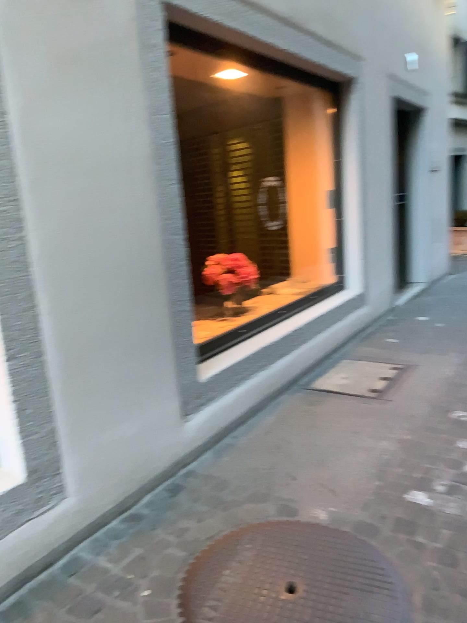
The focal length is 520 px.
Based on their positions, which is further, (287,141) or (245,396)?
(287,141)

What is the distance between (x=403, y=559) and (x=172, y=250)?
1.50 m

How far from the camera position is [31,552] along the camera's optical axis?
174 centimetres

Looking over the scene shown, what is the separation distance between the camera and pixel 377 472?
227cm

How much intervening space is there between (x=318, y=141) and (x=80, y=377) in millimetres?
3226

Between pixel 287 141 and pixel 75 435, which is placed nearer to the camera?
pixel 75 435

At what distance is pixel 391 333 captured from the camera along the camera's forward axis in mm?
4441

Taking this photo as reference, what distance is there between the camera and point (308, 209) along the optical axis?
4477mm

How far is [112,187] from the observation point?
1.99 m

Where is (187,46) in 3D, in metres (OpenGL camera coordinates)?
(-0.23, 1.31, -2.64)

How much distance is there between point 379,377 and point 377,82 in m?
2.56

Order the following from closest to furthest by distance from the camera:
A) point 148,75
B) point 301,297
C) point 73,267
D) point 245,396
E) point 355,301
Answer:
point 73,267
point 148,75
point 245,396
point 301,297
point 355,301

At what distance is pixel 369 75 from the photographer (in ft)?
13.9

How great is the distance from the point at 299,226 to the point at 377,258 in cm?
83

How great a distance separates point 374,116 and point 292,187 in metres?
0.90

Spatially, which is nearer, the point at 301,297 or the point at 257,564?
the point at 257,564

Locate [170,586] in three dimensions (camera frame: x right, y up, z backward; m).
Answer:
(-0.20, -0.91, -1.68)

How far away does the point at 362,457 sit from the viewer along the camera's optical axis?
241cm

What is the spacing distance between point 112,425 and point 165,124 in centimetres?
128

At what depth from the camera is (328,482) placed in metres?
2.23

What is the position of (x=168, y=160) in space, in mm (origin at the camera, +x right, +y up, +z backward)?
(-281, 626, -2258)

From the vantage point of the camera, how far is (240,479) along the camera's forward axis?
2299 mm

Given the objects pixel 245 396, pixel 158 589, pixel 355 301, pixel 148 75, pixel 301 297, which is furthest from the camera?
pixel 355 301
